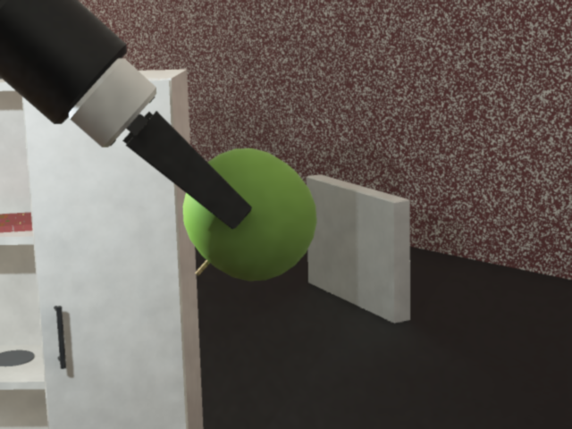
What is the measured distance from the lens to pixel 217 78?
5194mm

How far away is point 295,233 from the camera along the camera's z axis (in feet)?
1.874

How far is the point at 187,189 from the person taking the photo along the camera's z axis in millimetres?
543

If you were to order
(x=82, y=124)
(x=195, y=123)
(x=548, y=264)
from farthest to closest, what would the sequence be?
(x=195, y=123), (x=548, y=264), (x=82, y=124)

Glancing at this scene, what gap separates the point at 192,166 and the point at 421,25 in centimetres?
377.4

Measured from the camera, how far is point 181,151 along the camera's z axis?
53.9 cm

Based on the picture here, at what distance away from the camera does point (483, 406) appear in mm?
2732

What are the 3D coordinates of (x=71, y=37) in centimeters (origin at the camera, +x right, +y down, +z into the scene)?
(-11.1, -9.2, 54.5)

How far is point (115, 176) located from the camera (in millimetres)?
1950

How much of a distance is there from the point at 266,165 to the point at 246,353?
2.645 metres

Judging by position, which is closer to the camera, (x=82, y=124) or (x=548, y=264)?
(x=82, y=124)

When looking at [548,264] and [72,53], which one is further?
[548,264]

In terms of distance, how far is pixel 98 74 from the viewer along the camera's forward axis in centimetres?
54.8

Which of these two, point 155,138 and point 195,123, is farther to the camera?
point 195,123

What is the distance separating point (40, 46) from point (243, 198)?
5.15 inches

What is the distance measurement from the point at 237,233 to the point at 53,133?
4.572 ft

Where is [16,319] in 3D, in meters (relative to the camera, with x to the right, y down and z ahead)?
(-0.597, 0.233, 2.322)

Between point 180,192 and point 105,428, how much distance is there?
18.93 inches

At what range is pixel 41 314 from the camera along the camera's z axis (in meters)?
1.940

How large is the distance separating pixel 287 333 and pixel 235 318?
9.64 inches

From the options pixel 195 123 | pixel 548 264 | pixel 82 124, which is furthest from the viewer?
pixel 195 123

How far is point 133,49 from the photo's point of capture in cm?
568.1

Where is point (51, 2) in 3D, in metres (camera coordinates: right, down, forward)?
(-0.122, -0.110, 0.545)
